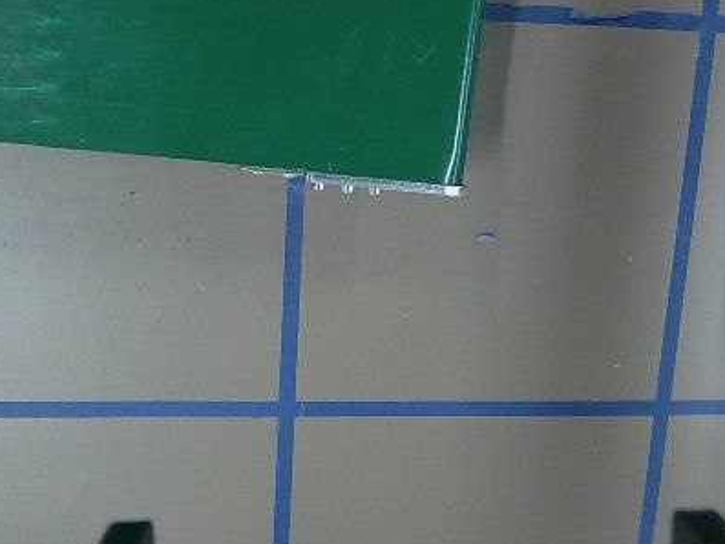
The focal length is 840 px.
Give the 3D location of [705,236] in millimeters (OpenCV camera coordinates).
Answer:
(212, -22, 525)

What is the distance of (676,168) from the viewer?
0.512 m

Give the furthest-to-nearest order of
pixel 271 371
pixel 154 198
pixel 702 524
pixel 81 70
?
pixel 271 371, pixel 154 198, pixel 81 70, pixel 702 524

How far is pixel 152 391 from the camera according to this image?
0.506 meters

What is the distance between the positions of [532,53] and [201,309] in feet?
0.800

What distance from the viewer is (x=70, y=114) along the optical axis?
390 mm

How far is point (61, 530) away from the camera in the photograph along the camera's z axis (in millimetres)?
521

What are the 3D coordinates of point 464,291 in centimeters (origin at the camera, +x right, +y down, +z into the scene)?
(6.2, 1.1, 51.5)

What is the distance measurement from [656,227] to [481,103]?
0.136m

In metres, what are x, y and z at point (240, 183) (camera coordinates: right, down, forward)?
(-0.070, -0.051, 0.481)

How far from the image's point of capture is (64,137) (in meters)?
0.392

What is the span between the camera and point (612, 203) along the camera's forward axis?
51.2 centimetres

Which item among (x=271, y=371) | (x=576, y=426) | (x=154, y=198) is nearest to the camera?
(x=154, y=198)

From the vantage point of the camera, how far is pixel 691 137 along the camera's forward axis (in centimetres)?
50.8

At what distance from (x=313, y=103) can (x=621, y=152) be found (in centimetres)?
20.6

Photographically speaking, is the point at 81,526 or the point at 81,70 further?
the point at 81,526

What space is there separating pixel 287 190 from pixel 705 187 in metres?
0.255

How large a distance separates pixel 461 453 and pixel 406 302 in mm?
107

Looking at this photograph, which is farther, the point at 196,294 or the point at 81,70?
the point at 196,294

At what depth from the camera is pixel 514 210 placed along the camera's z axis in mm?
506

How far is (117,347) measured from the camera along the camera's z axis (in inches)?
19.57

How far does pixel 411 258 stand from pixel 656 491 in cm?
23.1

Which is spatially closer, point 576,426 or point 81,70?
point 81,70
